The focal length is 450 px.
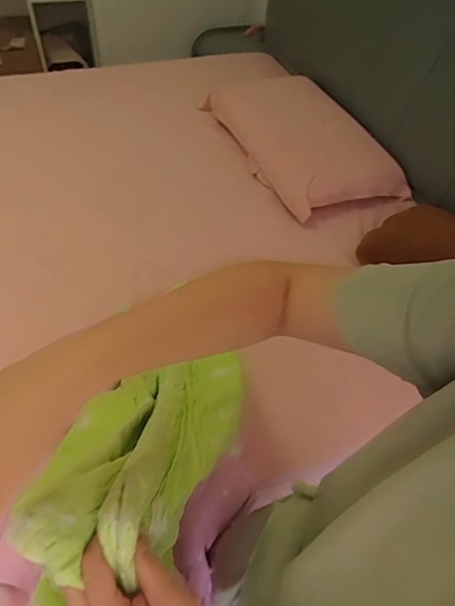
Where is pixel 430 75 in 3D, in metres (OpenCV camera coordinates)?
(0.404, -0.453, 0.889)

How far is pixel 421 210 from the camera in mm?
1210

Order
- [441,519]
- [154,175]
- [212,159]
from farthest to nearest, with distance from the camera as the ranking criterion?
[154,175], [212,159], [441,519]

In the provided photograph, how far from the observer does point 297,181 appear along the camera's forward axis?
140.3 centimetres

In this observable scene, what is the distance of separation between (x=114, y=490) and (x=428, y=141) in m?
1.183

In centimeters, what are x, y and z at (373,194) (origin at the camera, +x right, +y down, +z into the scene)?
(43.9, -32.8, 134.7)

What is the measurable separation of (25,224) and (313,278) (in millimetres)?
2040

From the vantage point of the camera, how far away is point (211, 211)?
1644mm

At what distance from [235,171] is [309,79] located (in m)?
0.474

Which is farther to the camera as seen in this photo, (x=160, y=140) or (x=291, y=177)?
(x=160, y=140)

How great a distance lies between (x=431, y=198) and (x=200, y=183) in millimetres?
799

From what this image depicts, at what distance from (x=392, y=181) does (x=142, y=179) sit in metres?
0.951

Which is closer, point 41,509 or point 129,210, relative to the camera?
point 41,509

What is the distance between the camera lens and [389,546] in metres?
0.265

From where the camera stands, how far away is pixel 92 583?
277mm

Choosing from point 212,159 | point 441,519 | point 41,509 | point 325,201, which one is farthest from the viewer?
point 212,159

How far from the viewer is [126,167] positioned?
1.831 metres

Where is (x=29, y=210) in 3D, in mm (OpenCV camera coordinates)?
(-924, -433, 2086)

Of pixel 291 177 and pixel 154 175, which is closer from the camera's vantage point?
pixel 291 177

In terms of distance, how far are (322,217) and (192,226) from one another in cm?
64.7

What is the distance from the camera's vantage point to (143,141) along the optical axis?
1715 millimetres

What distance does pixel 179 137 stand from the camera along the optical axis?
1.555 meters

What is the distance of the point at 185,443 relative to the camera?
421mm
